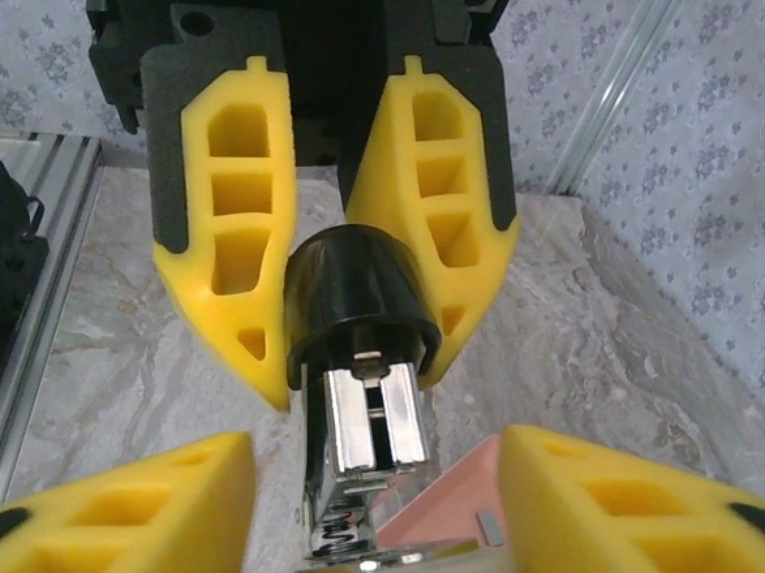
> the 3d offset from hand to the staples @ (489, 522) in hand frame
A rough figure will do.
0.09 m to the right, 0.27 m down, 0.20 m forward
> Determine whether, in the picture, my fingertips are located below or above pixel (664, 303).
below
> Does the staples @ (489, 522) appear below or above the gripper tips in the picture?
below
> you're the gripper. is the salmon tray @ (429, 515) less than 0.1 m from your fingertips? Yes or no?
no
